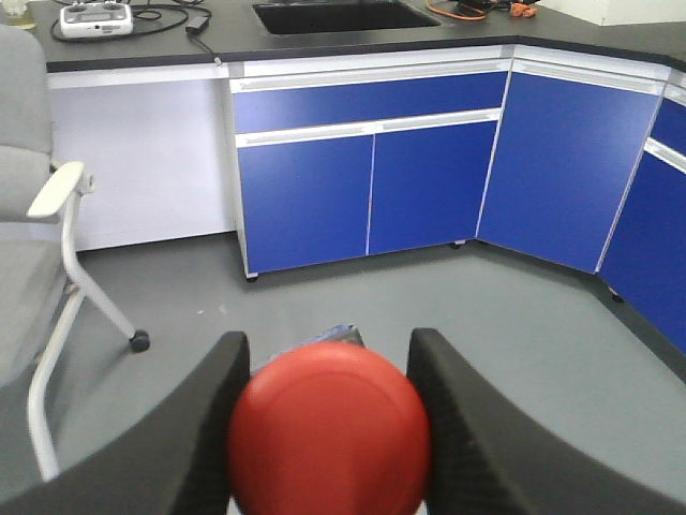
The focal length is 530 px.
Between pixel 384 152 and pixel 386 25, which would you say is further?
pixel 386 25

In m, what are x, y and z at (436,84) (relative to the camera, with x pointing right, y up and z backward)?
(0.293, 0.419, -1.482)

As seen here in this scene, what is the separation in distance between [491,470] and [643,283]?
167.2cm

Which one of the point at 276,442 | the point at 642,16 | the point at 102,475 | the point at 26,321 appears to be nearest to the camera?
the point at 102,475

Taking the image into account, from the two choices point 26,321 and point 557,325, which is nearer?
point 26,321

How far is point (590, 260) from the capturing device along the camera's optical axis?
1667mm

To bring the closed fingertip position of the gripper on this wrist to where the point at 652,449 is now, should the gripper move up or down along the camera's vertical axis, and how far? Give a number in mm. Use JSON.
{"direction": "down", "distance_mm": 469}

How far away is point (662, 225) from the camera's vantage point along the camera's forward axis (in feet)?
4.622

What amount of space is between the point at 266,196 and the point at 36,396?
0.780 metres

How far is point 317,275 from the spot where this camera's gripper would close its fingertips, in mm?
1652

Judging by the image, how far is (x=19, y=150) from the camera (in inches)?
44.33

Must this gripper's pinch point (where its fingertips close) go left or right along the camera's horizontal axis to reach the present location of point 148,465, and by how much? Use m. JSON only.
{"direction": "left", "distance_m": 0.024}

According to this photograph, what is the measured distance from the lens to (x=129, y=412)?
4.288ft

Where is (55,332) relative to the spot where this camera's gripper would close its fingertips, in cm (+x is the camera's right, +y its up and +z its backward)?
(-54.5, -16.2, -92.7)

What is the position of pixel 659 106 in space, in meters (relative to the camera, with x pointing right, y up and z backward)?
(0.838, 0.327, -1.365)

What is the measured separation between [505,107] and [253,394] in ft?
5.337

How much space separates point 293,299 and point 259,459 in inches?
62.28

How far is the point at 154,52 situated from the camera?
4.111ft

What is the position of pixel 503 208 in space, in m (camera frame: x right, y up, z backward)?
(0.563, 0.084, -1.743)

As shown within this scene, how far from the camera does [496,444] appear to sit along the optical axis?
2.92 inches

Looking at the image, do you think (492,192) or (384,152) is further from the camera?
(492,192)

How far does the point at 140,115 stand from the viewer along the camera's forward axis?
1.640m

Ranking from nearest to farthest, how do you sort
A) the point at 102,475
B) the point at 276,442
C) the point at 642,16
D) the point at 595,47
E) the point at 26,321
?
1. the point at 102,475
2. the point at 276,442
3. the point at 26,321
4. the point at 595,47
5. the point at 642,16

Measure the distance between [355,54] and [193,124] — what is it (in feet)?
2.027

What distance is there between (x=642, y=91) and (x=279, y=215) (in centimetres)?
102.5

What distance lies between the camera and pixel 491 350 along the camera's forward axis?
4.900ft

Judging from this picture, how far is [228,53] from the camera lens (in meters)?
1.274
